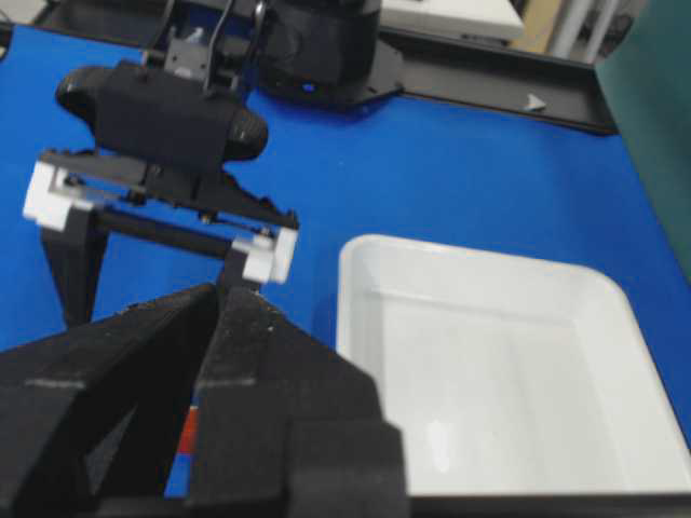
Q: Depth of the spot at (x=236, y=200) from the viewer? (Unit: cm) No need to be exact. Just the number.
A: 34
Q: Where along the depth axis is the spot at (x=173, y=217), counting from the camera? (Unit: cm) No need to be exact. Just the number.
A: 53
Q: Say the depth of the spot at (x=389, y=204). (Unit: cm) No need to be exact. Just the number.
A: 59
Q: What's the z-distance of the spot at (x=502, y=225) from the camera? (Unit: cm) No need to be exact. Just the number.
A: 60
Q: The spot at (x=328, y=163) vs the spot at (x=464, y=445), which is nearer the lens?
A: spot at (x=464, y=445)
